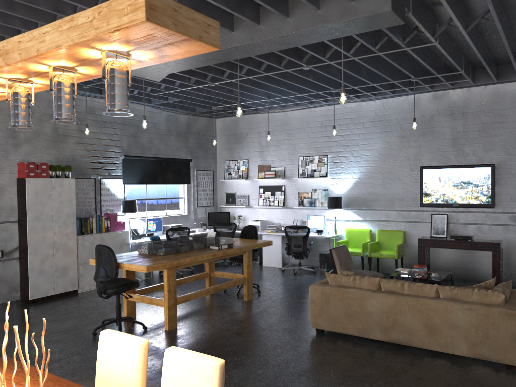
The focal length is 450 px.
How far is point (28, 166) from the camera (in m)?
7.264
